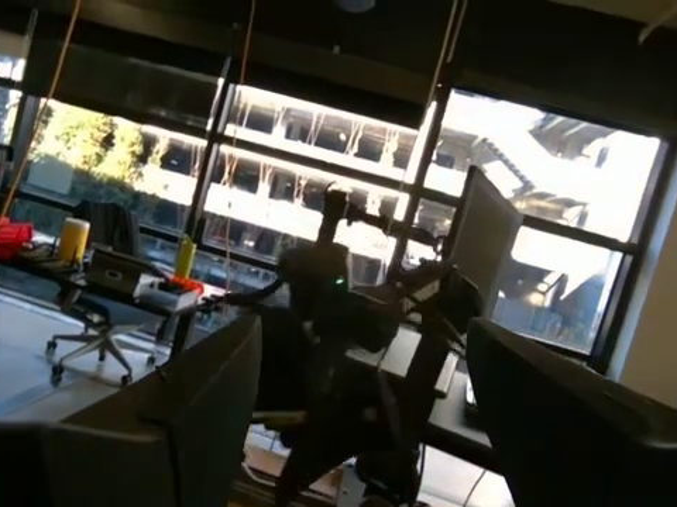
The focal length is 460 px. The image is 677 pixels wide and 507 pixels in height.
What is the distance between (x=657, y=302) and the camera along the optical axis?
3.05 meters

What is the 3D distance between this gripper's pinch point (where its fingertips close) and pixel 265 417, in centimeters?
32.6

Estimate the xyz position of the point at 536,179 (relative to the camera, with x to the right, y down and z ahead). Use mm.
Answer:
(1453, -543, 3387)

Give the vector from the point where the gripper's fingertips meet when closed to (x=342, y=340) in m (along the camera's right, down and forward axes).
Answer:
(-0.004, 0.062, 0.321)

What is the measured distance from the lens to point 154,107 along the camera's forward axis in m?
3.52

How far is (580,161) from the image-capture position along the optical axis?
3.34 metres

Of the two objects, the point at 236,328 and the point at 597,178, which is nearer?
the point at 236,328

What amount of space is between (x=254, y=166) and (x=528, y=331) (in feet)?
7.98

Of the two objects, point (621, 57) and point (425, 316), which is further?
point (621, 57)

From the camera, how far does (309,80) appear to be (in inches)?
133.94

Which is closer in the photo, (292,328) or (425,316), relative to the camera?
(292,328)

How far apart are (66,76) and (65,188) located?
88.4cm

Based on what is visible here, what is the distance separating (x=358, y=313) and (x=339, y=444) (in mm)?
136

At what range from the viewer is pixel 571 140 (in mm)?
3327

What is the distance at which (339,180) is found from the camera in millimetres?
3462

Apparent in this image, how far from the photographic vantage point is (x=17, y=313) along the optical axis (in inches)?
133.86

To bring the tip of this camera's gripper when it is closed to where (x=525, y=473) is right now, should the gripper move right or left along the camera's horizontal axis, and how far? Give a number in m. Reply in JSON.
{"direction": "right", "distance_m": 0.027}

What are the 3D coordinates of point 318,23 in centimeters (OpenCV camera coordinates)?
(-14.8, -165.0, 326.2)

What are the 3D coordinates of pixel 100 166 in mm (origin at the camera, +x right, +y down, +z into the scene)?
(-1909, -696, 3594)

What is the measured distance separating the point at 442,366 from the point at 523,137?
308.5 centimetres

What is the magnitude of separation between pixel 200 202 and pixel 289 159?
77.3 cm

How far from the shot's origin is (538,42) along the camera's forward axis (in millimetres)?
3158

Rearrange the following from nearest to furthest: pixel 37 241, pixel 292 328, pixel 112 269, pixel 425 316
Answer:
pixel 292 328
pixel 425 316
pixel 112 269
pixel 37 241

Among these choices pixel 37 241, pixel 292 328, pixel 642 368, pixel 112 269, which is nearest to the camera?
pixel 292 328

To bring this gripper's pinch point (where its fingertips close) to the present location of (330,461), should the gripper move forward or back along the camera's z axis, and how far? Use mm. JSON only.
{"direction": "forward", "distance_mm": 233}

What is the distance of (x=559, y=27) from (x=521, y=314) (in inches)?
80.34

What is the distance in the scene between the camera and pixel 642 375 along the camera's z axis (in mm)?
3071
